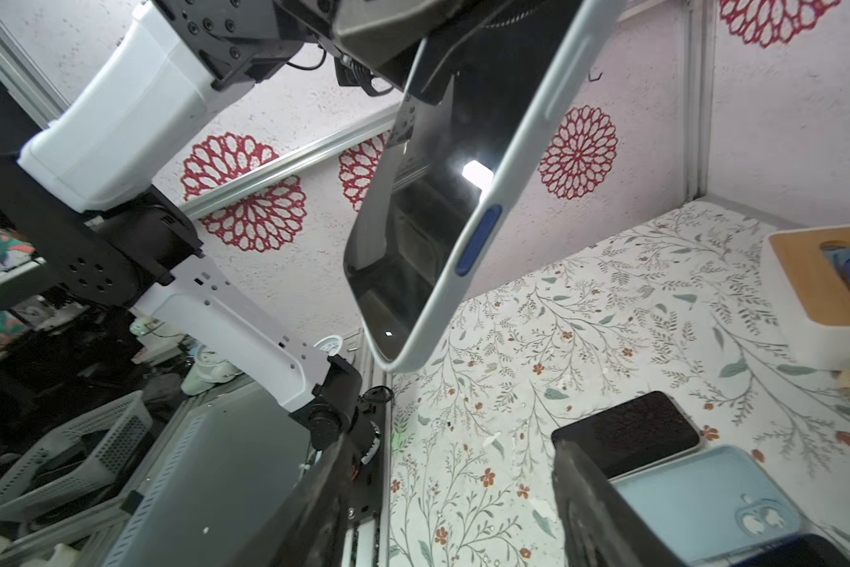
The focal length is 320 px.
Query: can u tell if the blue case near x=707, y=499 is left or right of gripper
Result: right
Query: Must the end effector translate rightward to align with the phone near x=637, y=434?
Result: Yes.
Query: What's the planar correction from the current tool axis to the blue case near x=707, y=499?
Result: Right 9.5 in and down 8.8 in.
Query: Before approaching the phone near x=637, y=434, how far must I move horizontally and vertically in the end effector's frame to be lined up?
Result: Right 8.1 in and down 8.7 in.
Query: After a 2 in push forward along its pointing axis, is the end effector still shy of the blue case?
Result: Yes.
